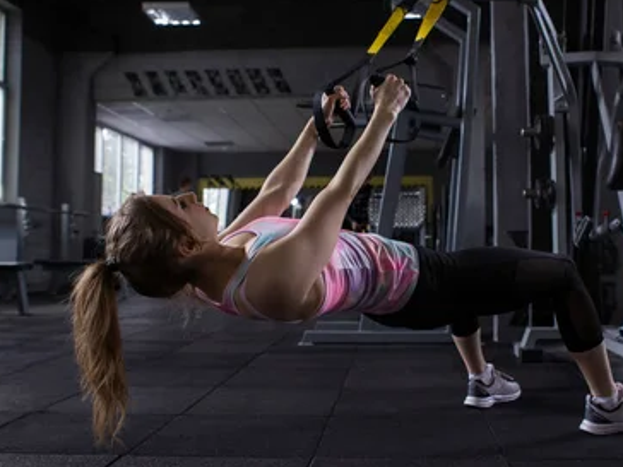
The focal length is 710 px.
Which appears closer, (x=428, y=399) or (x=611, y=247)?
(x=428, y=399)

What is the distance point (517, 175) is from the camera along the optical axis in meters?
4.27

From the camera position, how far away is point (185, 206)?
1535 millimetres

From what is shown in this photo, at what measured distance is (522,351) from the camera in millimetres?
3203

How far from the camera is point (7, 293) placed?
7963 mm

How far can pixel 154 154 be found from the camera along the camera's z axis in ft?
48.5

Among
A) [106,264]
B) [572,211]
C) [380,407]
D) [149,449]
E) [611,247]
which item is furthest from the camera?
[611,247]

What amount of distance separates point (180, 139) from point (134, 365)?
10.8 metres

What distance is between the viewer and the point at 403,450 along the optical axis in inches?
73.6

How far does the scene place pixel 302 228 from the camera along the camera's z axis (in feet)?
4.64

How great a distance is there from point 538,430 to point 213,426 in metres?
0.97

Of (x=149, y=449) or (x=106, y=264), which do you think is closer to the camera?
(x=106, y=264)

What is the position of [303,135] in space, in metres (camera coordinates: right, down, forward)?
(-0.02, -0.26, 1.89)

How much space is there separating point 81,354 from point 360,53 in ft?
27.3

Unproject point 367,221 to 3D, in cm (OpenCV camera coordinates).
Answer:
(61, -13, 773)

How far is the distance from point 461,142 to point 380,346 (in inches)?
46.5

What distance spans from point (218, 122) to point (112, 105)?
1896 mm

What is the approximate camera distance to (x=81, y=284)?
1.53 m

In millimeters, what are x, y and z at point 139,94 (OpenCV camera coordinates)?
(-2294, -1863, 9656)

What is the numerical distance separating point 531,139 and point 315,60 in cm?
590

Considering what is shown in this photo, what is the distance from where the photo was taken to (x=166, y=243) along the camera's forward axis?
4.74 feet

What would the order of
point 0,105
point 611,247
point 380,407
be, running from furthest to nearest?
point 0,105 → point 611,247 → point 380,407

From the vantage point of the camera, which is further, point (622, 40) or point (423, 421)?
point (622, 40)
